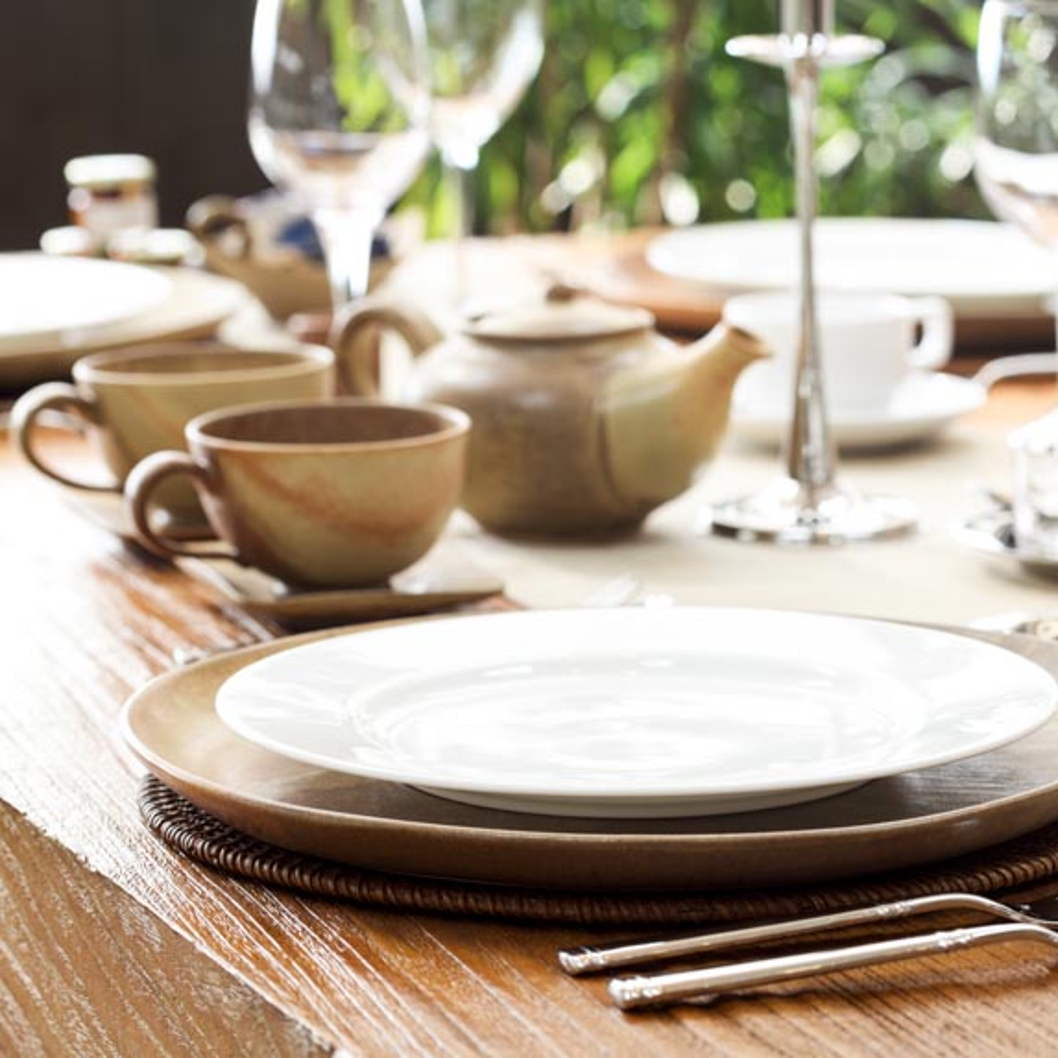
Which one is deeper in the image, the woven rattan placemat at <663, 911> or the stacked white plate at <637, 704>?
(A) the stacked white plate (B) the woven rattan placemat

A

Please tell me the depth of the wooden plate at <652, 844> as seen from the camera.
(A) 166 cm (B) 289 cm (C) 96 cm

C

